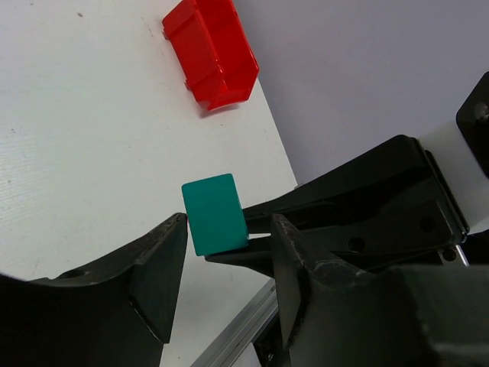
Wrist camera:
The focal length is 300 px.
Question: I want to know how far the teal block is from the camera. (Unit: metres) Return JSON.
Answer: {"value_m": 0.14}

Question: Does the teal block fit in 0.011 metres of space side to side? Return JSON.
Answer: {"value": false}

